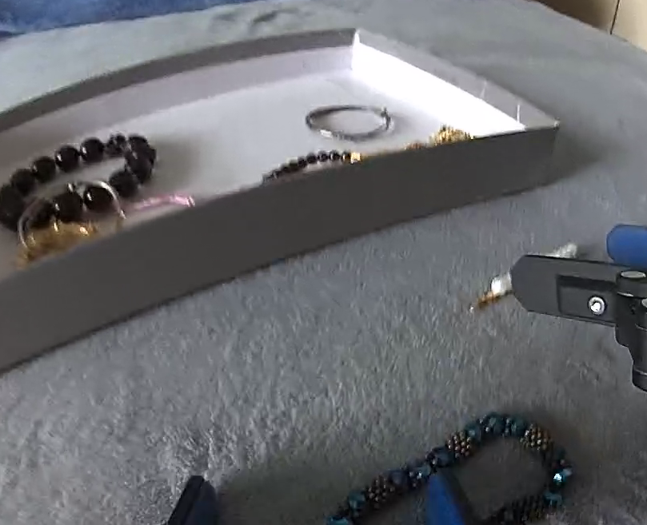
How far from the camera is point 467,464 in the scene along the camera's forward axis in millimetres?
121

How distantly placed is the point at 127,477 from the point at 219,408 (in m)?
0.033

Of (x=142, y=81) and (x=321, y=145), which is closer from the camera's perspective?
(x=321, y=145)

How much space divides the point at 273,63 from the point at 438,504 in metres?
0.308

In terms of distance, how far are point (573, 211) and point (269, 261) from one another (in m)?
0.156

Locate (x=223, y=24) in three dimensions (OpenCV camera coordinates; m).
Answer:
(-0.112, -0.280, 0.516)

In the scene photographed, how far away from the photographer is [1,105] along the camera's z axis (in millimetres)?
366

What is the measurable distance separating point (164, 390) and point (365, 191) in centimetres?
9.9

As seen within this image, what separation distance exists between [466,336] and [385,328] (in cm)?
2.8

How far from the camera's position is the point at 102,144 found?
0.253 m

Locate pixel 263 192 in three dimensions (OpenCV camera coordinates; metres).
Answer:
(-0.019, -0.023, 0.157)

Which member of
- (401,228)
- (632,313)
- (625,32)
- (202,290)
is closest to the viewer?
(632,313)

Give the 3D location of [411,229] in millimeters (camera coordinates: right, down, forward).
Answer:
(36, -14, 203)

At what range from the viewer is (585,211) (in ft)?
0.753

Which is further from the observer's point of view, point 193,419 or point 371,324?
point 371,324

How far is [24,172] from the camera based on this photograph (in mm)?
227

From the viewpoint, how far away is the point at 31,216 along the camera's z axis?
0.190 m

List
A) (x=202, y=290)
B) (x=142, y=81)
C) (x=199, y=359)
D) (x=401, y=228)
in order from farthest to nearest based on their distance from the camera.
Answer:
(x=142, y=81), (x=401, y=228), (x=202, y=290), (x=199, y=359)

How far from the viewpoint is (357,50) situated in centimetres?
35.0

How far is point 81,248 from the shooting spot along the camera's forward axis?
0.439 ft

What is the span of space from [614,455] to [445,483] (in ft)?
0.208

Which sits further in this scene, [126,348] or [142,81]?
[142,81]

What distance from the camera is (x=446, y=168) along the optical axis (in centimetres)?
19.6
